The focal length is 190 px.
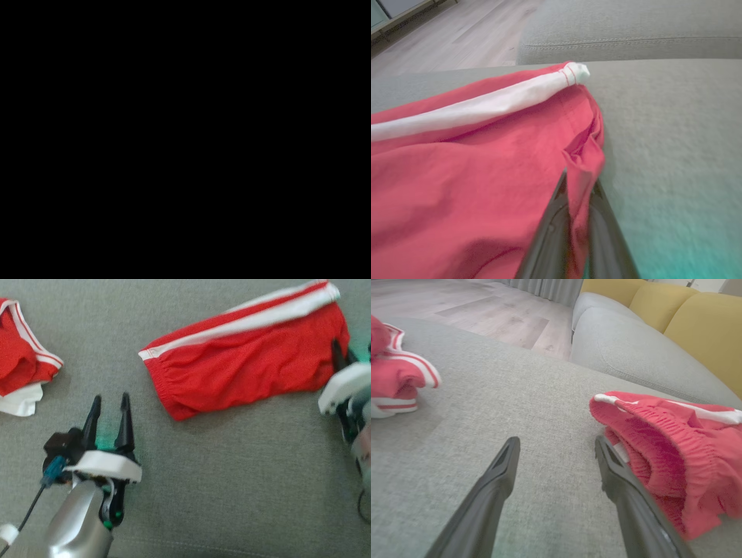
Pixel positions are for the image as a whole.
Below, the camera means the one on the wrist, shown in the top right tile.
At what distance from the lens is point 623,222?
0.259ft

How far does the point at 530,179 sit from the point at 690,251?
0.250ft

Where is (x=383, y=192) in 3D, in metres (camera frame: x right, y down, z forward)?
(-0.090, 0.027, 0.103)

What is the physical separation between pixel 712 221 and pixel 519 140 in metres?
0.10

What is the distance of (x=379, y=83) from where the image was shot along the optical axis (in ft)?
0.91

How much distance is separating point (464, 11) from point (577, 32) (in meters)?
2.27

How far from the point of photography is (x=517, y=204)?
0.290ft

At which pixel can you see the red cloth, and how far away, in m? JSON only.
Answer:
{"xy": [444, 173], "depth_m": 0.103}

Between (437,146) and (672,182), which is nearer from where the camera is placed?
(672,182)

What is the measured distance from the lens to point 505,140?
0.390ft

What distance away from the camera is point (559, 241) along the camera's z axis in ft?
0.20

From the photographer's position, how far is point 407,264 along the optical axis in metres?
0.07

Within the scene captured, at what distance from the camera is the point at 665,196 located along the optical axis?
0.08 meters

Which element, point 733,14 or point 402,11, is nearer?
point 733,14

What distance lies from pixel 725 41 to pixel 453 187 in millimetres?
381

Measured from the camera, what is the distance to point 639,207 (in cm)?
8.2

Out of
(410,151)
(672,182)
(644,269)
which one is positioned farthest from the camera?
(410,151)

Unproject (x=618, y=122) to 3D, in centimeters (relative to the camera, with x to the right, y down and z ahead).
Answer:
(4.0, -1.1, 12.2)
